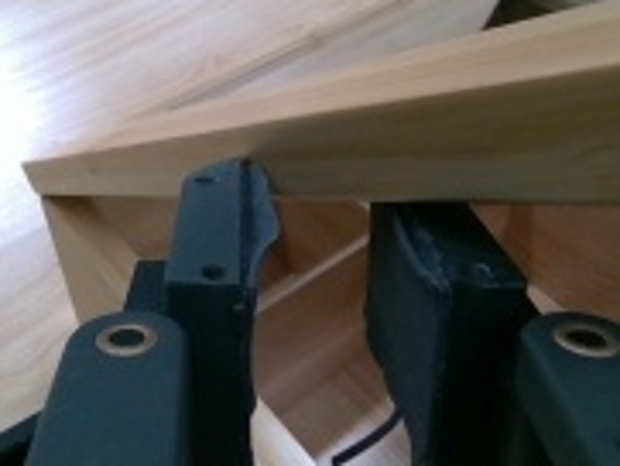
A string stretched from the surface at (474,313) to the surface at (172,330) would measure 0.03 m.
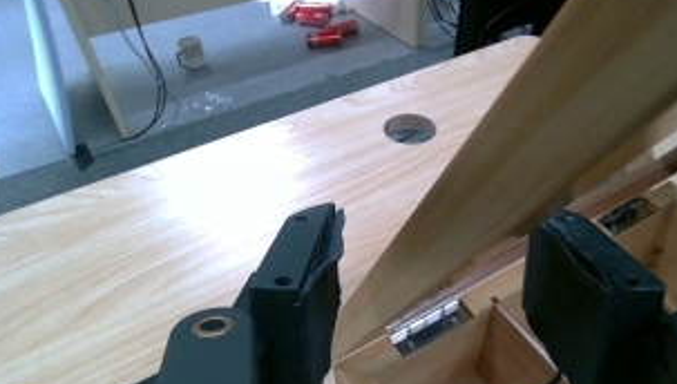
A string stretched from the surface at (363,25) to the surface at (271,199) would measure 1.99 m.
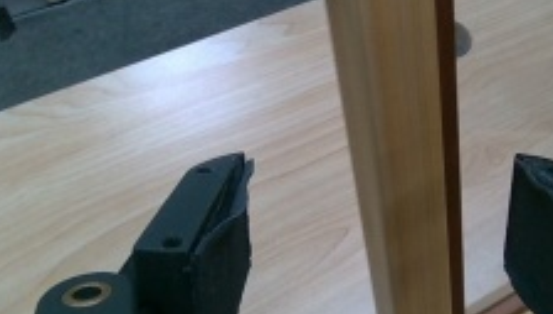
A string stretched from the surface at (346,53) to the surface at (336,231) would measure 0.19 m.
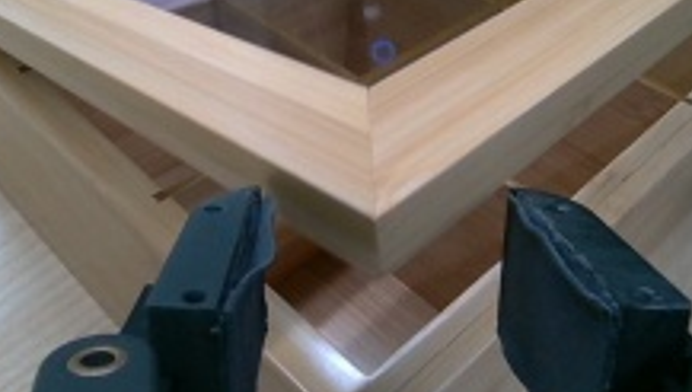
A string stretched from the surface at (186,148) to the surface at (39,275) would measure 0.14 m.
